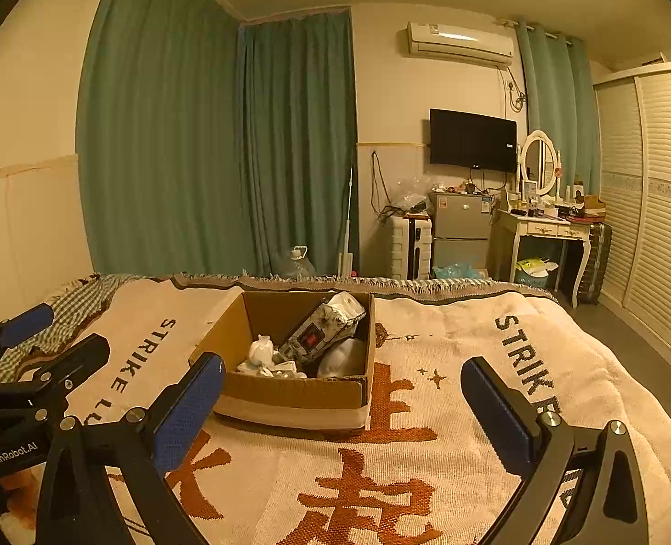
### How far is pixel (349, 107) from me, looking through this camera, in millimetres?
I'd say 1940 mm.

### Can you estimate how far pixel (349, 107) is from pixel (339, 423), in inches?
I'd say 86.6 in.

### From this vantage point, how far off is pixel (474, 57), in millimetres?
Roughly 1536 mm.

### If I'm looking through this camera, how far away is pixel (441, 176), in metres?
Looks like 1.955 m.

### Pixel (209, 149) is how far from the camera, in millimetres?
About 1616 mm.

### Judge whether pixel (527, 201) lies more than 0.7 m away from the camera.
yes

